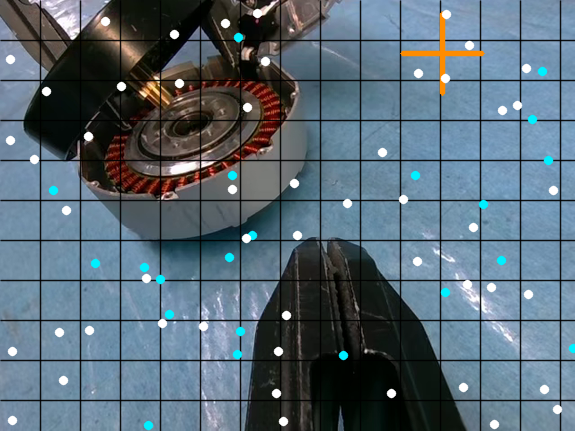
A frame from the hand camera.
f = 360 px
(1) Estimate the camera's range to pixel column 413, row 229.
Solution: It's 12.6 cm away.
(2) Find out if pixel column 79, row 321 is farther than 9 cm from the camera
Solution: yep
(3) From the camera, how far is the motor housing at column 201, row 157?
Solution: Estimated at 12.5 cm.
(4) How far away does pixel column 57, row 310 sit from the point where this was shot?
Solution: 14.2 cm.
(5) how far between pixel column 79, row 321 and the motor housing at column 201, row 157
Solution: That's roughly 8.0 cm.
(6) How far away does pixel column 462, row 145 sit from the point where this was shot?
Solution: 14.1 cm, roughly.
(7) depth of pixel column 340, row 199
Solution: Maybe 14.0 cm.
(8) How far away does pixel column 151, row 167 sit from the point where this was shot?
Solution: The camera is 12.9 cm from pixel column 151, row 167.
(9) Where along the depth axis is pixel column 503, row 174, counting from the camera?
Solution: The camera is 12.9 cm from pixel column 503, row 174.
